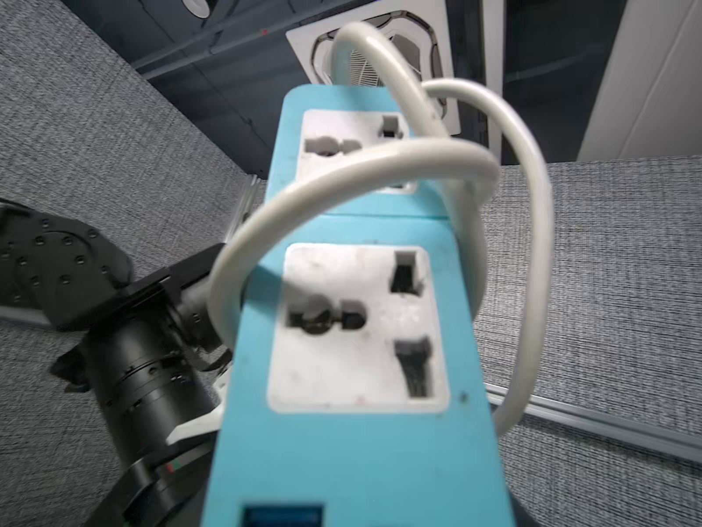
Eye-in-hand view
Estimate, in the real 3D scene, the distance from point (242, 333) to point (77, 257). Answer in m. Roughly 0.223 meters.
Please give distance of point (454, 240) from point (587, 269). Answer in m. Roughly 0.624 meters.
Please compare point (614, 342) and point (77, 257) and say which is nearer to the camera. Point (77, 257).
